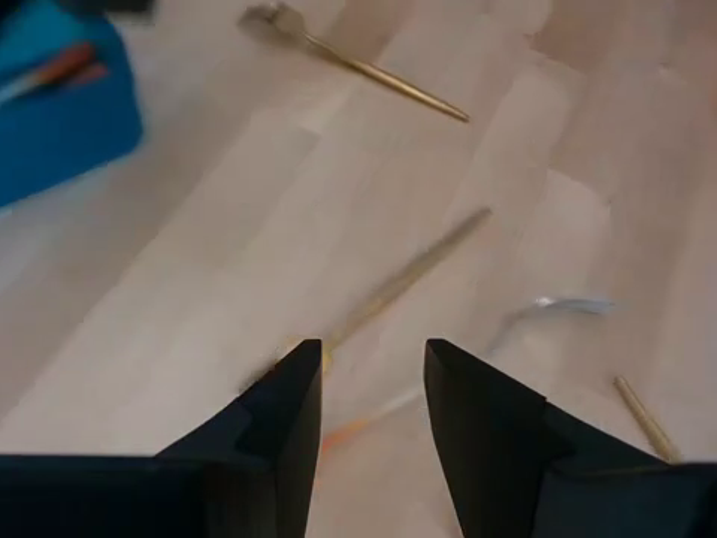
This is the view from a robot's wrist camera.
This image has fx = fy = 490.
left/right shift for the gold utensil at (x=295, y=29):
Left: 3.5 centimetres
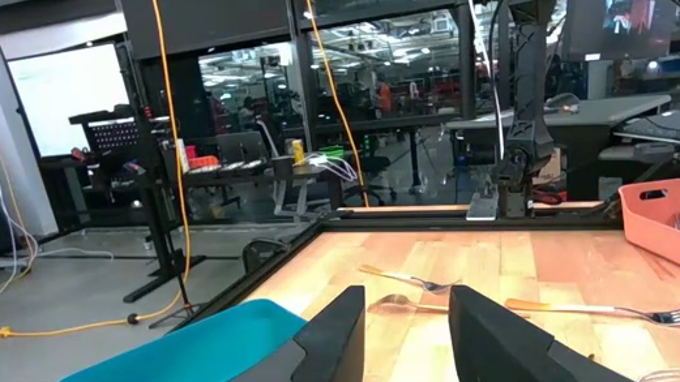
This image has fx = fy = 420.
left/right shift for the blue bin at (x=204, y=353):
Left: 17.4 centimetres
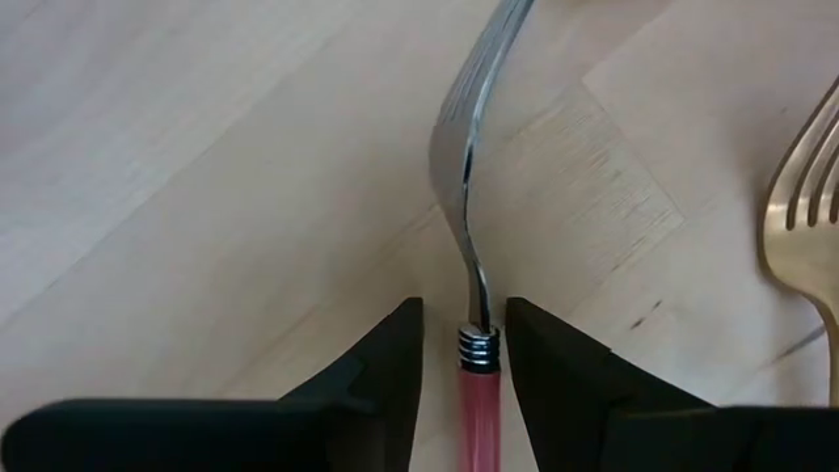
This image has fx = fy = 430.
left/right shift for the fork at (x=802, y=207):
Right: 8.6 centimetres
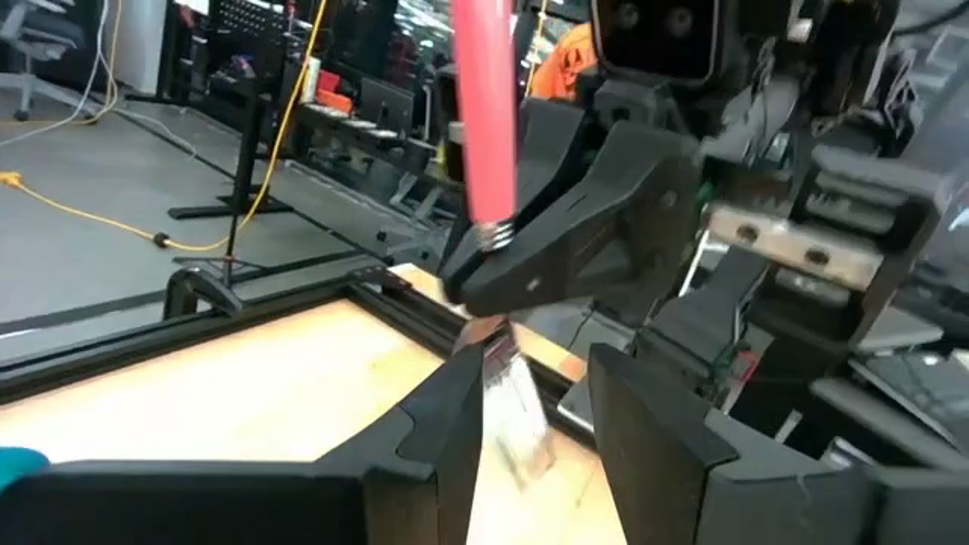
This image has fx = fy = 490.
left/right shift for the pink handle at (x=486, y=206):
Left: 1.1 centimetres
